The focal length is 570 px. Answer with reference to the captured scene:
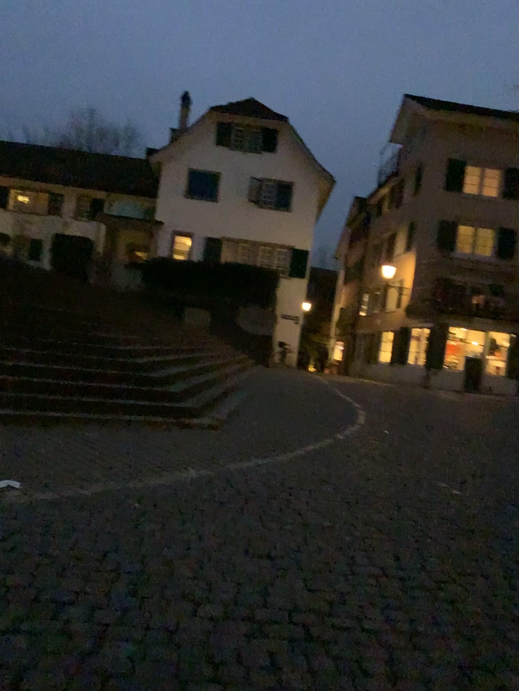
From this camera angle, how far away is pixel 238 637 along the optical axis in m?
2.44

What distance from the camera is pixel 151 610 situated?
2596 millimetres

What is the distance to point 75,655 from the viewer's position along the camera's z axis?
217 cm

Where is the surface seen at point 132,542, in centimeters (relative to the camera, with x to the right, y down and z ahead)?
(-75, 121, 340)

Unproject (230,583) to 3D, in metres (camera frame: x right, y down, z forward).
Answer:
(-0.15, 1.27, 2.97)

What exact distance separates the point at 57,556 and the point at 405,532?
2.42 m

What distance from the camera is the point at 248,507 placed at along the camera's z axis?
4379 millimetres

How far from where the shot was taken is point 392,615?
2814 mm

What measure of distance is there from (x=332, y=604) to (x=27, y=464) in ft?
9.94

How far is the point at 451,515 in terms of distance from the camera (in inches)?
183

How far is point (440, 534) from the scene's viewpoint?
4.17 meters

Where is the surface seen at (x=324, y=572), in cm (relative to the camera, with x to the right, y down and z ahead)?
(37, 133, 326)

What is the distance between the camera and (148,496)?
4.39m

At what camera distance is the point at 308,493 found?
193 inches
